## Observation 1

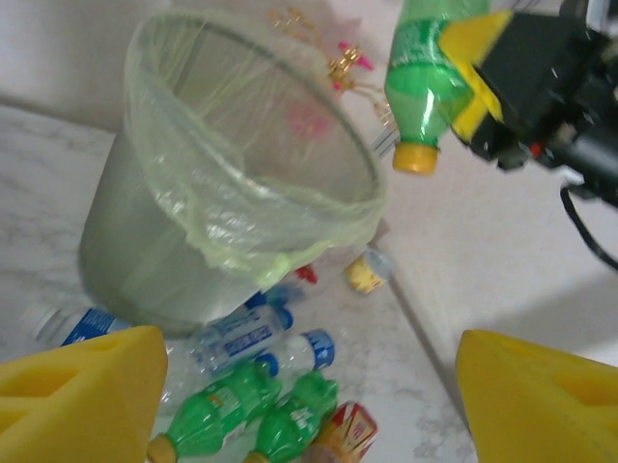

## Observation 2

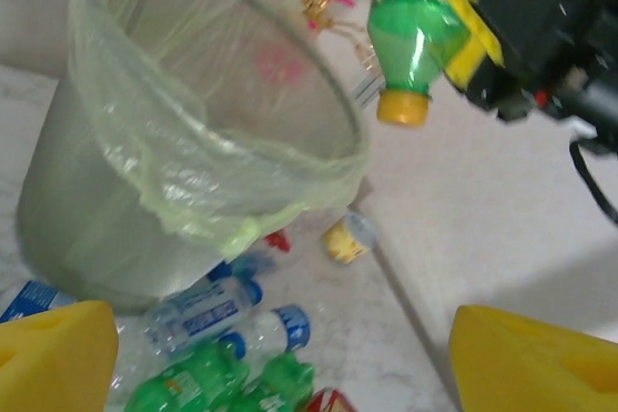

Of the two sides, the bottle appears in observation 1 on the left.
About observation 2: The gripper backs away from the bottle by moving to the right.
